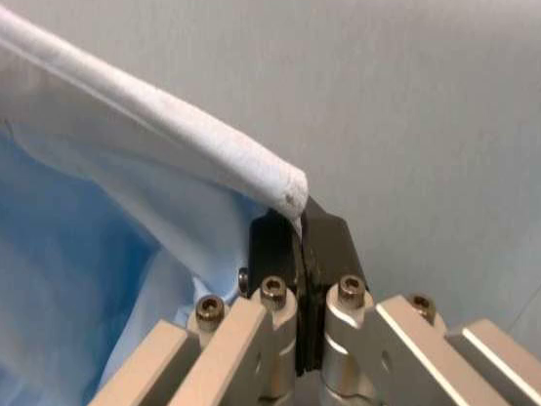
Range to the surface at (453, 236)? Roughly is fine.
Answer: 387 millimeters
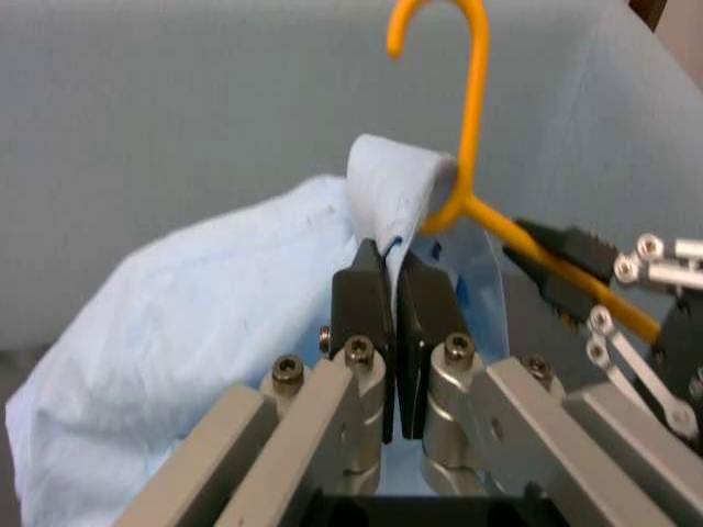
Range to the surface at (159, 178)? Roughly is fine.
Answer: 459 millimeters
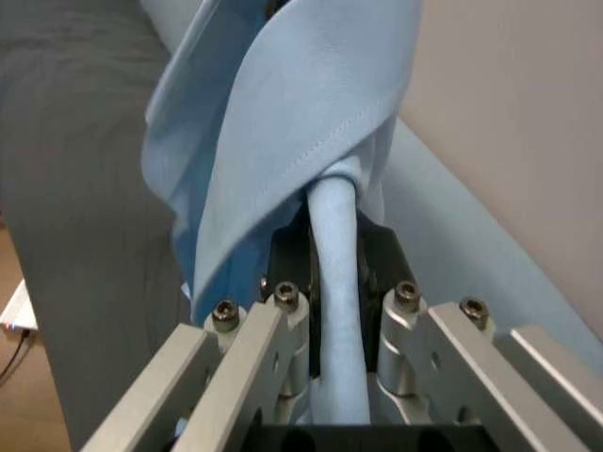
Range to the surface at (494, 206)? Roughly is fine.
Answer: 620 millimeters
